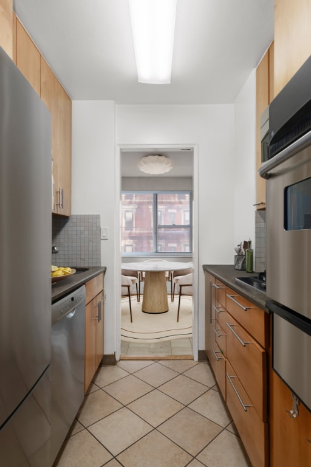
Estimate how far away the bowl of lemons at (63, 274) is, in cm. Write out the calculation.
Opposite edges: (51, 272), (75, 272)
Actual size ≈ 15.9 cm
Apparent size = 75 − 51 = 24 px
Focal length ≈ 280 px
Distance = focal length × actual size ÷ apparent size = 280 × 15.9 ÷ 24 = 185.5 cm
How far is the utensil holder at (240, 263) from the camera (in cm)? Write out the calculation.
Opposite edges: (239, 254), (239, 270)
Actual size ≈ 13.4 cm
Apparent size = 270 − 254 = 16 px
Distance = focal length × actual size ÷ apparent size = 280 × 13.4 ÷ 16 = 234.5 cm
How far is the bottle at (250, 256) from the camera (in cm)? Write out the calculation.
Opposite edges: (249, 239), (249, 272)
Actual size ≈ 26.4 cm
Apparent size = 272 − 239 = 33 px
Distance = focal length × actual size ÷ apparent size = 280 × 26.4 ÷ 33 = 224.0 cm
